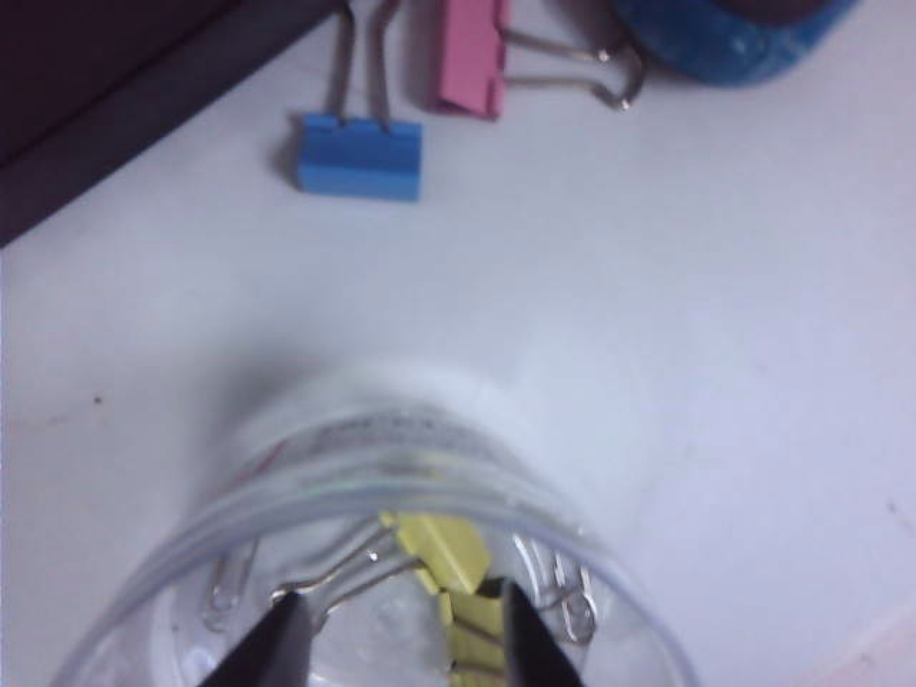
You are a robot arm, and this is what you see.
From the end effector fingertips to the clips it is 52 mm.
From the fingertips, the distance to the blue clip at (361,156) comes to 90 mm.
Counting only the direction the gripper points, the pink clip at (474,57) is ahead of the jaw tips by 88 mm.
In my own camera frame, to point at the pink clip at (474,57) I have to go up.
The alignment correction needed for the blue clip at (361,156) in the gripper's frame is 14 mm to the left and 47 mm up.
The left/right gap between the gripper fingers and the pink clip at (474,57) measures 9 mm to the right.
